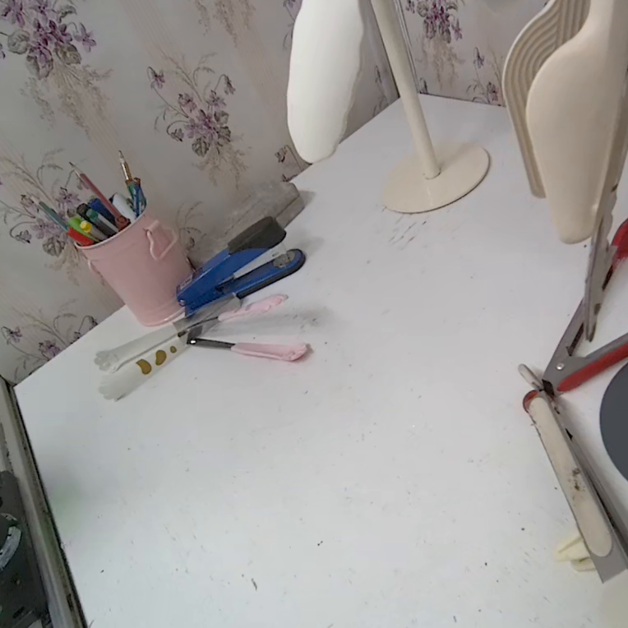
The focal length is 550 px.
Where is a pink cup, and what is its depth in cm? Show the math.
Location: (143, 264)
Edges: (115, 292), (181, 244)
Apparent size = sqrt((181 - 115)^2 + (292 - 244)^2) = 82 px
Real size ≈ 9.2 cm
Distance = focal length * real size / apparent size = 550 * 9.2 / 82 = 61.7 cm
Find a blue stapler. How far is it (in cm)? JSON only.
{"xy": [214, 281], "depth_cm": 64.8}
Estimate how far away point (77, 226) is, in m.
0.61
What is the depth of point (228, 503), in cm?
46.2
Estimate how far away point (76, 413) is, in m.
0.62
